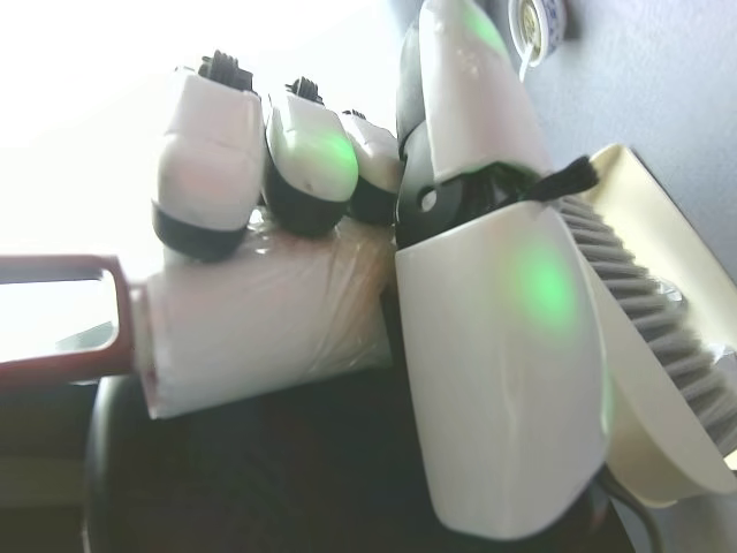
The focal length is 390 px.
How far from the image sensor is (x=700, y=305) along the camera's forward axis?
0.662 ft

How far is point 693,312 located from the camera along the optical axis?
0.684 ft

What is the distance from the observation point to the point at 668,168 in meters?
0.189

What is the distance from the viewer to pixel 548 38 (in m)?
0.211

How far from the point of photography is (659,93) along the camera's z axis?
0.177m

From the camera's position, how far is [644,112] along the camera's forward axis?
19.0 centimetres

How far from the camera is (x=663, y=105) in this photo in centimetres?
17.7

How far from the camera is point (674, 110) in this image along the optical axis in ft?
0.565

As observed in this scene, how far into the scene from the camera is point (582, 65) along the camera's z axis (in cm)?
21.9
